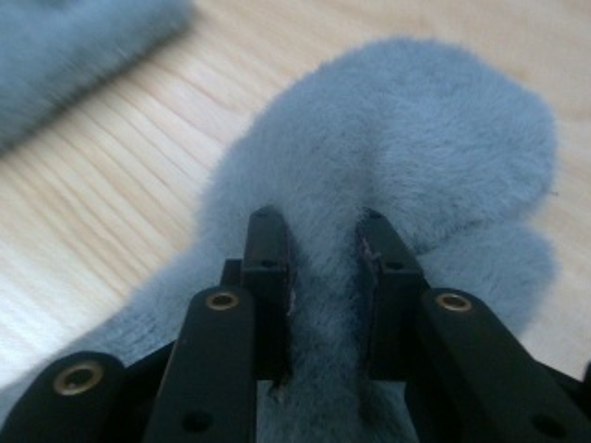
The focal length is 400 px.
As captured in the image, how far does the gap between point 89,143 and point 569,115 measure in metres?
0.202

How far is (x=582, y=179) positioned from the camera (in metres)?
0.164

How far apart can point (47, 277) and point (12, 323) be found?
1.8cm

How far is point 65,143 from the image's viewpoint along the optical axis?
15.7 cm

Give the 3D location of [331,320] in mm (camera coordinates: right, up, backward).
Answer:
(7, -20, -84)

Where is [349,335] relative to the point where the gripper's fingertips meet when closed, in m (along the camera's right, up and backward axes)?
(0.008, -0.017, 0.030)

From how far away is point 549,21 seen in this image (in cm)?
20.0

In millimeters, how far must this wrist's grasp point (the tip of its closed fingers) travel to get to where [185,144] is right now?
76

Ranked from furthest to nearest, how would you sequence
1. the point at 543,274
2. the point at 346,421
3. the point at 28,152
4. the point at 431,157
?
the point at 28,152 → the point at 543,274 → the point at 431,157 → the point at 346,421

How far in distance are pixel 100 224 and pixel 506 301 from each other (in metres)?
0.136

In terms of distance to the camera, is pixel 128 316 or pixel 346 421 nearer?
pixel 346 421

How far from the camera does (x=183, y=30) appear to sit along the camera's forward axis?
0.184 m

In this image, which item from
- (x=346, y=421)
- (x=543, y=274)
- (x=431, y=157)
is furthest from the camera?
(x=543, y=274)

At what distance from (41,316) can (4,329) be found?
0.012 metres

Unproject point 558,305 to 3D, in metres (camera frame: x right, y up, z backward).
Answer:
(0.091, -0.029, -0.143)

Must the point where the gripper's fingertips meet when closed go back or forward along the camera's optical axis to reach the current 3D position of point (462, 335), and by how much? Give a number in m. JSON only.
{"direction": "back", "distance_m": 0.051}

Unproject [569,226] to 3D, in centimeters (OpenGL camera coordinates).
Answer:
(10.3, -0.2, -15.6)

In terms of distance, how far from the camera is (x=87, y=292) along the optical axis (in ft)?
0.439

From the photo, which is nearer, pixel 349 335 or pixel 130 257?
pixel 349 335

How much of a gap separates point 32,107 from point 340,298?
5.32 inches

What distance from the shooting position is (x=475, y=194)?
0.373 ft

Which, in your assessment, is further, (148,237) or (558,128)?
(558,128)

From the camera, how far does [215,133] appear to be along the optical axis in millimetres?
163

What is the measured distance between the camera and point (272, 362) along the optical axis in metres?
0.075

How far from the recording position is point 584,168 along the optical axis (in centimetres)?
16.7

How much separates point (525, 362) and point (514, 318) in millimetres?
69

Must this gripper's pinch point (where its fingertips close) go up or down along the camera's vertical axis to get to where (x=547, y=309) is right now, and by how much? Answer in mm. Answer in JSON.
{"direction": "down", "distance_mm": 24}
